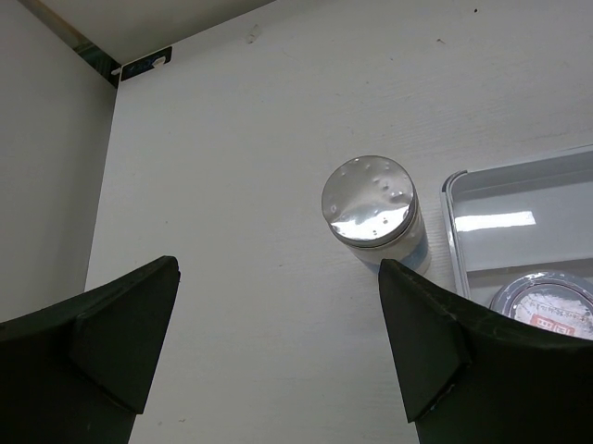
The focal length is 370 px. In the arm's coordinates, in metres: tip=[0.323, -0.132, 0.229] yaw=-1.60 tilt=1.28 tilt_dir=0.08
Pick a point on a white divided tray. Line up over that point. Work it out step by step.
White divided tray: pixel (520, 219)
Going straight down, the gripper lands at: (368, 323)
Offset right in the image ≈ 0.139 m
Offset up in the image ≈ 0.079 m
Image right, in the arm's axes = (cos(yaw), sin(yaw)) = (cos(-1.60), sin(-1.60)) = (-0.029, -1.000)
Image up, in the arm's axes = (-sin(yaw), cos(yaw)) = (1.000, -0.029)
Move = offset right × image right + offset up × image up = 0.139 × (-0.029, -1.000) + 0.079 × (1.000, -0.029) = (0.075, -0.141) m
Goal = tip + move = (0.323, -0.132) + (0.075, -0.141) = (0.398, -0.273) m
Distance to move = √(0.075² + (-0.141)²) = 0.160 m
Lined up before the move (within 0.02 m)? 0.160 ≥ 0.02, so no
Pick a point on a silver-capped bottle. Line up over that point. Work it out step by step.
Silver-capped bottle: pixel (369, 198)
Going straight down, the gripper lands at: (368, 323)
Offset right in the image ≈ 0.030 m
Offset up in the image ≈ 0.056 m
Image right, in the arm's axes = (cos(yaw), sin(yaw)) = (cos(-1.60), sin(-1.60)) = (-0.029, -1.000)
Image up, in the arm's axes = (-sin(yaw), cos(yaw)) = (1.000, -0.029)
Move = offset right × image right + offset up × image up = 0.030 × (-0.029, -1.000) + 0.056 × (1.000, -0.029) = (0.055, -0.032) m
Goal = tip + move = (0.323, -0.132) + (0.055, -0.032) = (0.378, -0.164) m
Distance to move = √(0.055² + (-0.032)²) = 0.064 m
Lined up before the move (within 0.02 m)? 0.064 ≥ 0.02, so no
